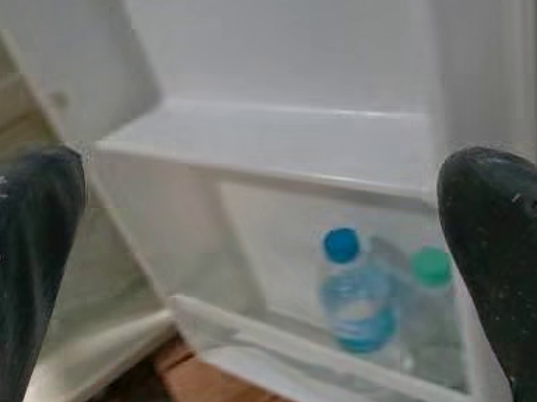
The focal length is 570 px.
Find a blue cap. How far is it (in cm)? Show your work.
Pixel: (340, 242)
Opposite edges: (323, 245), (358, 245)
Size in pixels = 358 − 323 = 35 px
True size ≈ 2.9 cm
Distance = focal length × true size ÷ size in pixels = 570 × 2.9 ÷ 35 = 47.2 cm
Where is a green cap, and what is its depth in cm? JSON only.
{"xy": [431, 263], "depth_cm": 41.7}
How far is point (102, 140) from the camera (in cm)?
49.1
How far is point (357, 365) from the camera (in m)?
0.513
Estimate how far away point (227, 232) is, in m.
0.619
